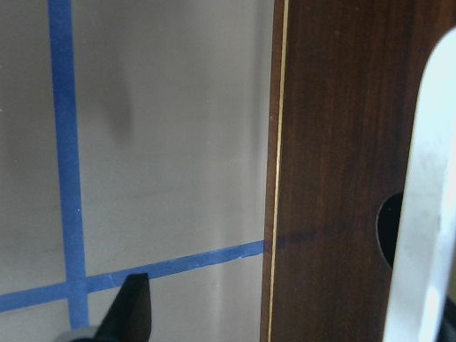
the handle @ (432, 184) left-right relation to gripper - right
